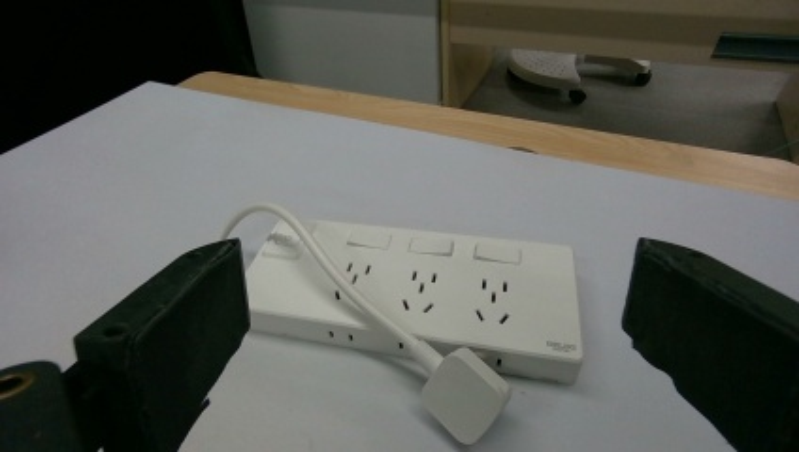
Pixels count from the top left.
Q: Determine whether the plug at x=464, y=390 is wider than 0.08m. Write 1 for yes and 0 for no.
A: 0
